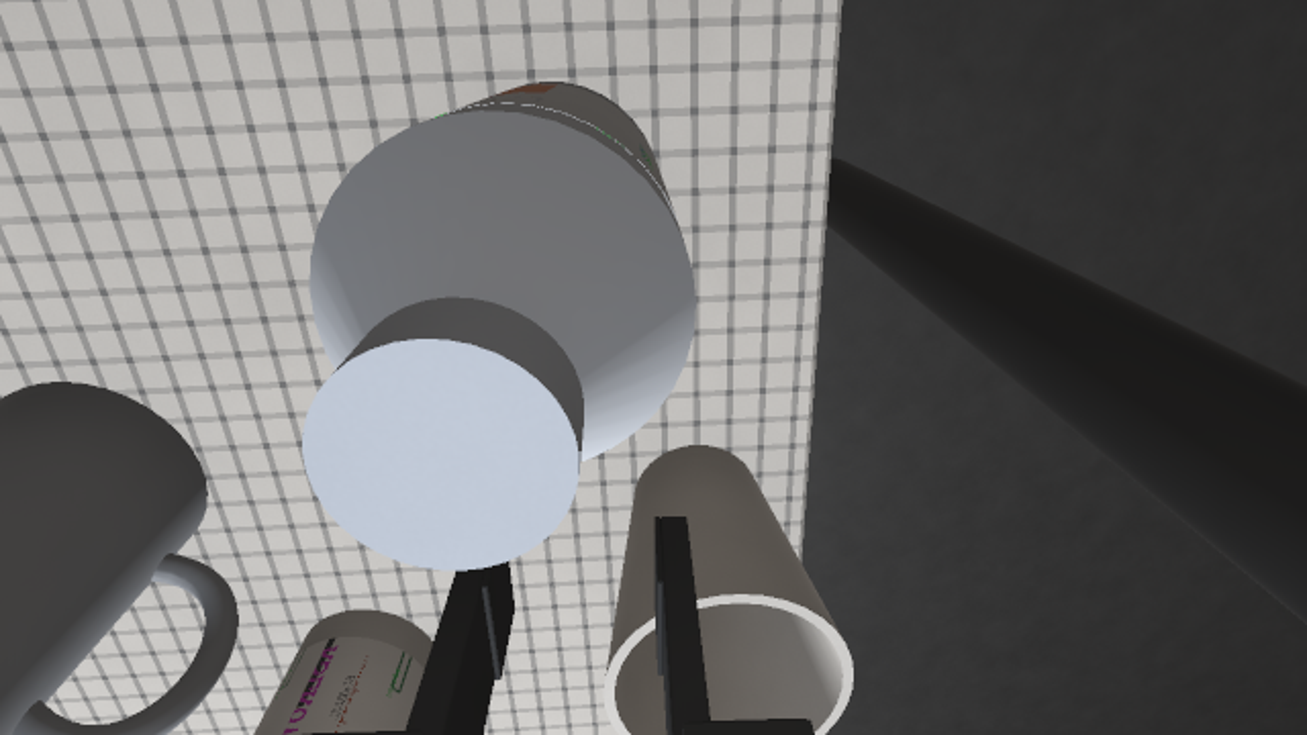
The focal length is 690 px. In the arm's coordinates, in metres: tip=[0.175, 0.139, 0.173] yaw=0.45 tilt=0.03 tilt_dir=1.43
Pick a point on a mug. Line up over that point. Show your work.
Mug: pixel (94, 548)
Going straight down, the gripper lands at: (599, 310)
Offset right in the image ≈ -0.151 m
Offset up in the image ≈ -0.051 m
Image right, in the arm's axes = (cos(yaw), sin(yaw)) = (cos(0.45), sin(0.45)) = (0.900, 0.435)
Image up, in the arm's axes = (-sin(yaw), cos(yaw)) = (-0.435, 0.900)
Move = offset right × image right + offset up × image up = -0.151 × (0.900, 0.435) + (-0.051) × (-0.435, 0.900) = (-0.114, -0.112) m
Goal = tip + move = (0.175, 0.139) + (-0.114, -0.112) = (0.061, 0.027) m
Distance to move = √((-0.114)² + (-0.112)²) = 0.160 m
Lined up to begin with (within 0.02 m)? 0.160 ≥ 0.02, so no
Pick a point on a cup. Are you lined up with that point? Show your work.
Cup: pixel (728, 568)
Going straight down, the gripper lands at: (599, 310)
Offset right in the image ≈ 0.035 m
Offset up in the image ≈ -0.046 m
Image right, in the arm's axes = (cos(yaw), sin(yaw)) = (cos(0.45), sin(0.45)) = (0.900, 0.435)
Image up, in the arm's axes = (-sin(yaw), cos(yaw)) = (-0.435, 0.900)
Move = offset right × image right + offset up × image up = 0.035 × (0.900, 0.435) + (-0.046) × (-0.435, 0.900) = (0.052, -0.026) m
Goal = tip + move = (0.175, 0.139) + (0.052, -0.026) = (0.227, 0.113) m
Distance to move = √(0.052² + (-0.026)²) = 0.058 m
Lined up (within 0.02 m)? 0.058 ≥ 0.02, so no
